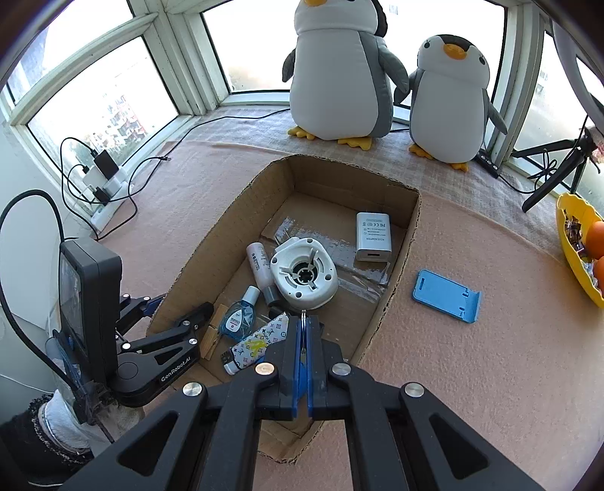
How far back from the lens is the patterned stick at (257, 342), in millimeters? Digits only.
195

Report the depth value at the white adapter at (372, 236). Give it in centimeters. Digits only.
22.0

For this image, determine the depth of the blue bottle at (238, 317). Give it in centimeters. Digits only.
20.9

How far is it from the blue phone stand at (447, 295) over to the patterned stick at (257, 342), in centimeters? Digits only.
19.4

